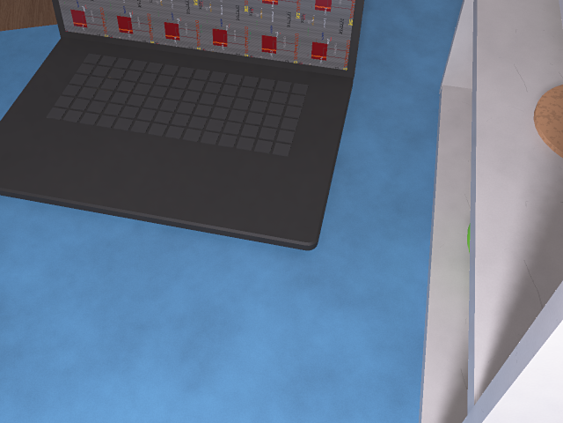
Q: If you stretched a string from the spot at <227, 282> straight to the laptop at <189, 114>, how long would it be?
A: 20.8 centimeters
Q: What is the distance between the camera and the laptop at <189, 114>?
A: 64.0 centimeters
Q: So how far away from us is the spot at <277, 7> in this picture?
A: 63.9 centimeters
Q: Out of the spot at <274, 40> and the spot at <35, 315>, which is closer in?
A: The spot at <35, 315>
